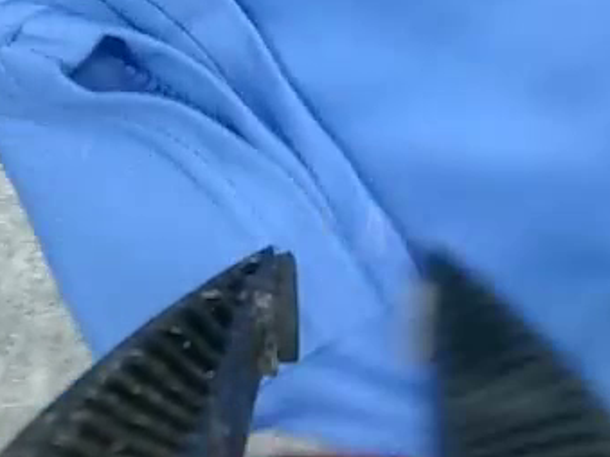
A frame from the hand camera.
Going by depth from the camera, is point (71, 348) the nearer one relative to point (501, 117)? no
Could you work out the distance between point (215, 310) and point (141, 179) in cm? 7.2cm
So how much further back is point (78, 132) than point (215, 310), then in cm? 5.9cm
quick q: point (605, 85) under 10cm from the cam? no
